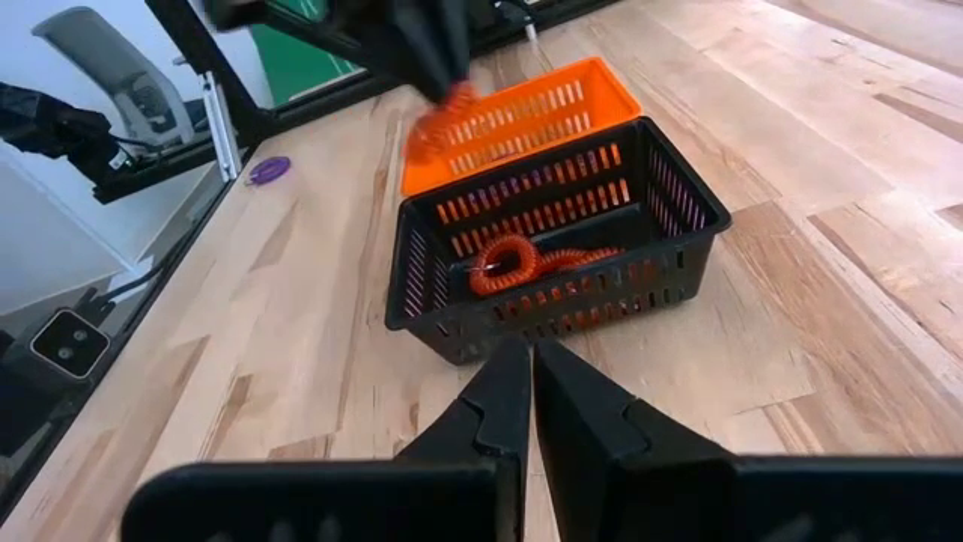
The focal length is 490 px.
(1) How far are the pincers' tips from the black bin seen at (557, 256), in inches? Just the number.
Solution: 6.8
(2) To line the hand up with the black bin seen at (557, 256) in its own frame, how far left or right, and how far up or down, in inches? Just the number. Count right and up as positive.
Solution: 1.2, -1.3
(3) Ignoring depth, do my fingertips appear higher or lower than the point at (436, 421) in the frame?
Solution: higher
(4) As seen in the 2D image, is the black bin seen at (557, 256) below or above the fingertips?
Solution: above
